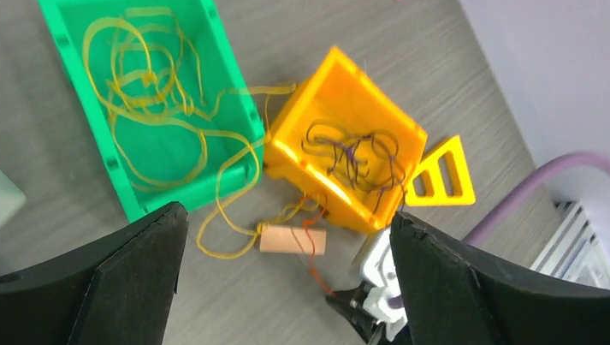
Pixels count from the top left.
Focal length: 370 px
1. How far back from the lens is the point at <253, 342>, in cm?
36.5
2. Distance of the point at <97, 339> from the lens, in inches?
3.2
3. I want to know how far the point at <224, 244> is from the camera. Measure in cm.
36.1
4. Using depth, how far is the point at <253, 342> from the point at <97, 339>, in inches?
12.3
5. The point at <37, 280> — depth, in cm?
7.0
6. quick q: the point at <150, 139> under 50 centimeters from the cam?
Yes.
